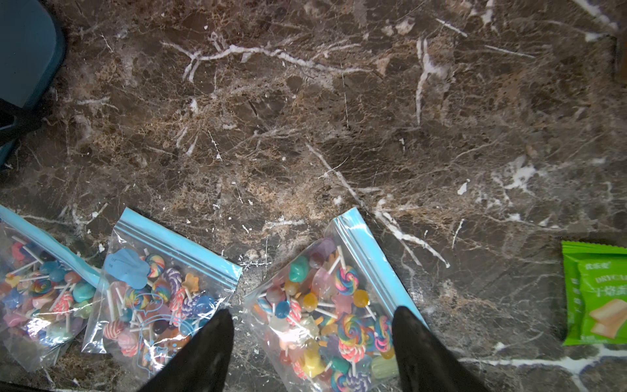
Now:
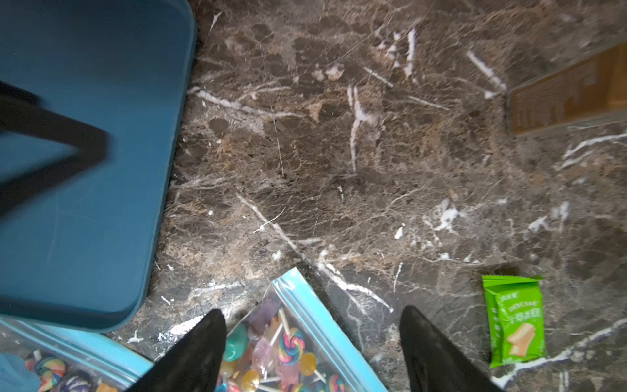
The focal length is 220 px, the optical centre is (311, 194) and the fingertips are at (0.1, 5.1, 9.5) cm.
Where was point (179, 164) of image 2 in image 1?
[261, 117]
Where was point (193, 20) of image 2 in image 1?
out of view
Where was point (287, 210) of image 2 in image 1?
[349, 160]
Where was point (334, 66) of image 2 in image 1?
[404, 20]
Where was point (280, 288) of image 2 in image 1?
[340, 226]
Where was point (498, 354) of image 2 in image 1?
[575, 331]
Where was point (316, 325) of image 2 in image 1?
[371, 266]
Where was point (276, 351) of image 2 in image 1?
[333, 279]
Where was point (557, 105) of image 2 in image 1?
out of view
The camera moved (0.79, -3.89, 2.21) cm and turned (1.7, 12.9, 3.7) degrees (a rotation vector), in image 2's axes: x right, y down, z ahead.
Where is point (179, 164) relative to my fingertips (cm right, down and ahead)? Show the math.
In image 1: (261, 117)
Lens distortion: small, but non-square pixels can throw off triangulation
Estimated depth ≈ 18.8 cm
Right of the camera ≈ -11.3 cm
Down from the camera ≈ -2.4 cm
Offset = (right, down, depth) - fingertips = (-11.3, -2.4, 18.8) - (0.1, 5.1, 9.5) = (-11.4, -7.5, 9.3) cm
Would closing now pinch that exact spot? no
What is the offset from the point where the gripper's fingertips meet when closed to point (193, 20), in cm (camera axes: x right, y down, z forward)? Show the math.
In image 1: out of view, so can't triangulate
Estimated depth ≈ 17.8 cm
Right of the camera ≈ -9.6 cm
Down from the camera ≈ -13.2 cm
Offset = (right, down, depth) - fingertips = (-9.6, -13.2, 17.8) - (0.1, 5.1, 9.5) = (-9.7, -18.3, 8.3) cm
Would closing now pinch that exact spot? no
